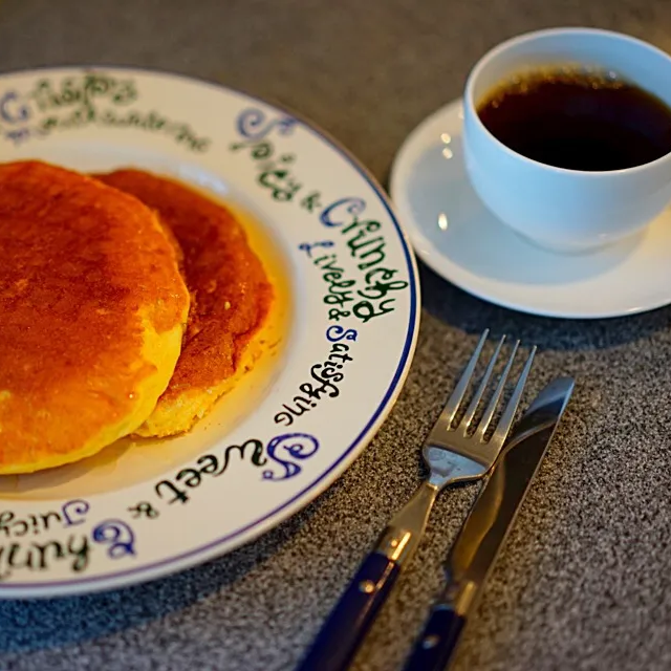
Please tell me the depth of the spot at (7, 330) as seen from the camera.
482mm
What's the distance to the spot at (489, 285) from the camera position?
529mm
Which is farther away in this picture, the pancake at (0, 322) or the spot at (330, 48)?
the spot at (330, 48)
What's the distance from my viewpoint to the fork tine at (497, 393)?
495mm
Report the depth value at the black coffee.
539mm
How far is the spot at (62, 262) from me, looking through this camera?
504mm
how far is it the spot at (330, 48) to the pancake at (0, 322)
281mm
